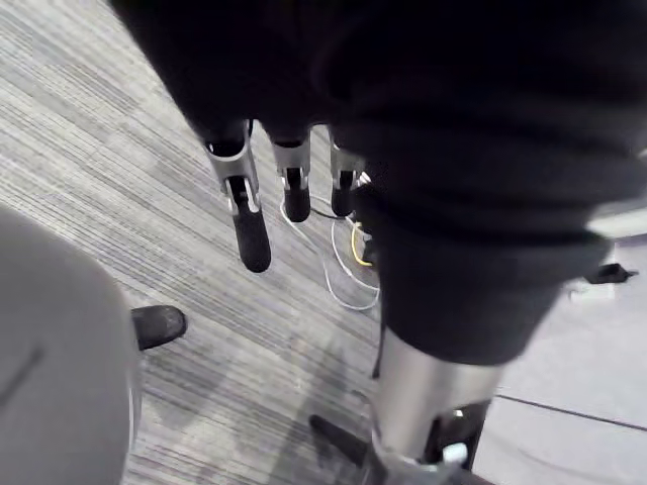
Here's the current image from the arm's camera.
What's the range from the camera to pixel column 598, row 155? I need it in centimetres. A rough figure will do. 5
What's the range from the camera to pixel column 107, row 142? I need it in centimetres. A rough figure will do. 52
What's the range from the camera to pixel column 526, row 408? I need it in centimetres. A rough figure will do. 73
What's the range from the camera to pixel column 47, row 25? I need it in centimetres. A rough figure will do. 50
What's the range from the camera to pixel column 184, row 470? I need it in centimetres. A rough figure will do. 51
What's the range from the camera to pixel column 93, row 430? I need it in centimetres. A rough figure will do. 16
